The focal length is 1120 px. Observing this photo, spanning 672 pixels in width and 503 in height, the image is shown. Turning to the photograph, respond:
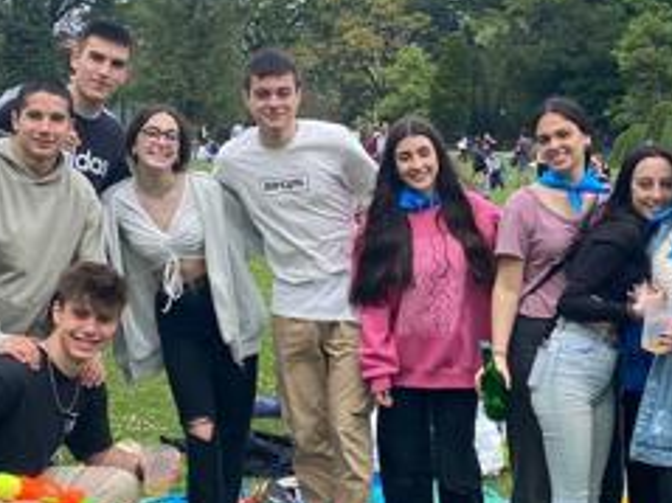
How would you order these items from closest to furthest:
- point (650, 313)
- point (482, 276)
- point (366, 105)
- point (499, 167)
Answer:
point (650, 313), point (482, 276), point (499, 167), point (366, 105)

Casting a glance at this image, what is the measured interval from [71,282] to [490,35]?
69.6m

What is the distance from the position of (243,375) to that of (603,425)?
1.64m

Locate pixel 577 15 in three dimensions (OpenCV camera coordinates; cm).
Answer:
(1444, -1407, 6686)

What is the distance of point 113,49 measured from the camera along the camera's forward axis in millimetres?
5086

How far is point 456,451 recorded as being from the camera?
4863 millimetres

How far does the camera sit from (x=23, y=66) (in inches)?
2108

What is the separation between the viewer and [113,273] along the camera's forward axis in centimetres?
420

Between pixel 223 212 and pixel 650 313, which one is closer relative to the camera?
pixel 650 313

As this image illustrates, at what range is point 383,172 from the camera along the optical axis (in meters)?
5.00

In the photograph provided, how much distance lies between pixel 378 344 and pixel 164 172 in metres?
1.22

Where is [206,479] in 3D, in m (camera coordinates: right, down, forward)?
(-0.58, 1.03, 5.05)

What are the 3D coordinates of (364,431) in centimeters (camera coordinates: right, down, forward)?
(13, 81, 501)

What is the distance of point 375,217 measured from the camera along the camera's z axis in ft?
16.3

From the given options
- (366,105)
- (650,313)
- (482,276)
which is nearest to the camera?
(650,313)

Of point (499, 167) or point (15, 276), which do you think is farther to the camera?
point (499, 167)

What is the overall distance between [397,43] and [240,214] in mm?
64998

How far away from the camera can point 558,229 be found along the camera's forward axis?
15.2ft

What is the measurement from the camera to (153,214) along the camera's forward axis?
16.6ft

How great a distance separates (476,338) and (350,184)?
932mm

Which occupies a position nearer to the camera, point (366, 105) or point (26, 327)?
point (26, 327)

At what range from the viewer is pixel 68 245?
4594mm

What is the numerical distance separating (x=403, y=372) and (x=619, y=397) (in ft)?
3.07
